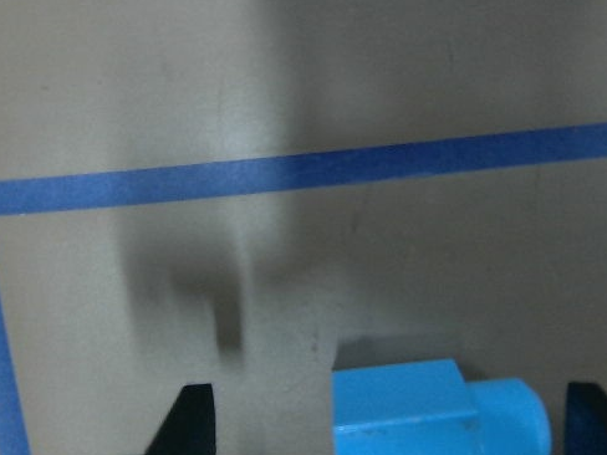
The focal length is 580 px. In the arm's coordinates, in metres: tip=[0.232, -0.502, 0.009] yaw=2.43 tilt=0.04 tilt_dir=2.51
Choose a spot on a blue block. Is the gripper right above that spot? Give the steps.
Blue block: pixel (413, 423)
Going straight down, the gripper lands at: (393, 393)
Gap right in the image ≈ 0.003 m
Gap up in the image ≈ -0.001 m
Image right, in the arm's axes = (cos(yaw), sin(yaw)) = (cos(2.43), sin(2.43)) = (-0.757, 0.653)
Image up, in the arm's axes = (-sin(yaw), cos(yaw)) = (-0.653, -0.757)
Move = gap right * image right + gap up * image up = 0.003 * (-0.757, 0.653) + (-0.001) * (-0.653, -0.757) = (-0.002, 0.003) m
New position = tip + move = (0.232, -0.502) + (-0.002, 0.003) = (0.230, -0.499) m
Distance to move = sqrt((-0.002)^2 + 0.003^2) = 0.004 m
Lined up (within 0.02 m)? 0.004 < 0.02, so yes
